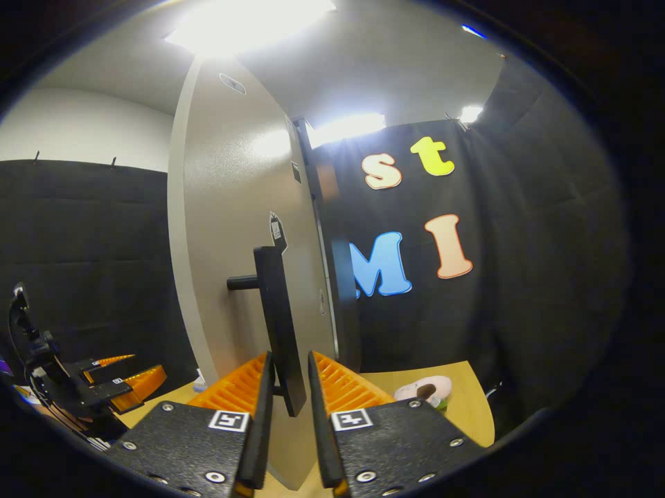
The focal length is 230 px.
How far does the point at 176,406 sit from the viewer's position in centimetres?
5.3

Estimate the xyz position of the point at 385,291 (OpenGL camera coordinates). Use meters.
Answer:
(0.233, -0.203, -0.923)

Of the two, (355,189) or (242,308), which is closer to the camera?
(242,308)

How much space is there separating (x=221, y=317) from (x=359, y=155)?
1.184 m

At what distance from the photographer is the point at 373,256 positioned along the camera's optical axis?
96.7 centimetres

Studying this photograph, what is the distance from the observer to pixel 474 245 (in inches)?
33.32

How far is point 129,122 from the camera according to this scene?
1.163m

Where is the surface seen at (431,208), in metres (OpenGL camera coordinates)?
(0.463, 0.209, -0.943)

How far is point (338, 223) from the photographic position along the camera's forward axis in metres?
0.516

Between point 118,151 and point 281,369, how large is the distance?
93.26 inches

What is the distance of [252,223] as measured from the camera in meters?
0.183

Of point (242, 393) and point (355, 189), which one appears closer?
point (242, 393)

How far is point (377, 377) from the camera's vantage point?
712 mm

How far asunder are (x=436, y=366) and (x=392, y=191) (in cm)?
91.1

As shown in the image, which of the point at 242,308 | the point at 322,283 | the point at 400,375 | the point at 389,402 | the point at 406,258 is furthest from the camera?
the point at 406,258

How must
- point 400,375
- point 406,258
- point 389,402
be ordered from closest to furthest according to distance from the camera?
1. point 389,402
2. point 400,375
3. point 406,258

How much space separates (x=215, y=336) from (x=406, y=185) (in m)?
1.070

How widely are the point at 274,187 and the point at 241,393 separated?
0.240m

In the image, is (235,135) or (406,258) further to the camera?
(406,258)

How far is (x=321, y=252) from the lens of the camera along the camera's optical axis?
423mm

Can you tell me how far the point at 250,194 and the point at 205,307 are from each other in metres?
0.124

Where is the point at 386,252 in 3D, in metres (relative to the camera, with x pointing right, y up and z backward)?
(0.241, -0.015, -0.958)

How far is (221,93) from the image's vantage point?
0.482 ft
